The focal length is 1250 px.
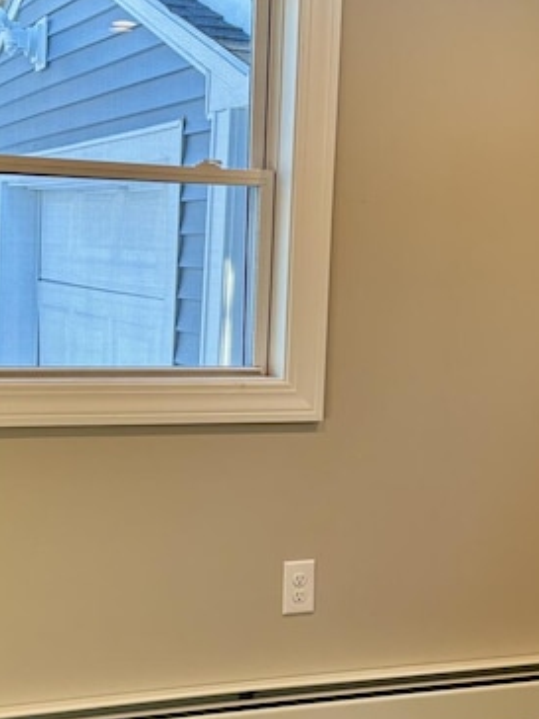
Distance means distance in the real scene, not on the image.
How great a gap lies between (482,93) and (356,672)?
4.99 ft

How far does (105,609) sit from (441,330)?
111 centimetres

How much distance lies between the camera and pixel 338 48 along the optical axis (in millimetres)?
3054

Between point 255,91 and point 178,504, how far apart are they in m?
1.03

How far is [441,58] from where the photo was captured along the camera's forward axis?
3.18 meters

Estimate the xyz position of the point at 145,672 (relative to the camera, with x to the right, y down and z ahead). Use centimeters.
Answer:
(-31, 77, 303)

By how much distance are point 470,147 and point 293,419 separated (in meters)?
0.84

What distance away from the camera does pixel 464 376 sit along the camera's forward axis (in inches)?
130

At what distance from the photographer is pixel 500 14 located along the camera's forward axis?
3.24 m

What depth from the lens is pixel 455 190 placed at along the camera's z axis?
3.23m

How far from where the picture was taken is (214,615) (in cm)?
309

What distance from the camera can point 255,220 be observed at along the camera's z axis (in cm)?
313

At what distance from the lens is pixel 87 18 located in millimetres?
2944

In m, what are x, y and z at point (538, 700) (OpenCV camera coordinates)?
(0.73, 0.93, 3.38)

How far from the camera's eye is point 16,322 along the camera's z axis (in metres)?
2.92

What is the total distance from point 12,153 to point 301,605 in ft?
4.36

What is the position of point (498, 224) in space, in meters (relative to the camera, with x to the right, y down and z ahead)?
(0.59, -0.35, 3.29)

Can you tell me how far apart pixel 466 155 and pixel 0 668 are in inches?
67.7
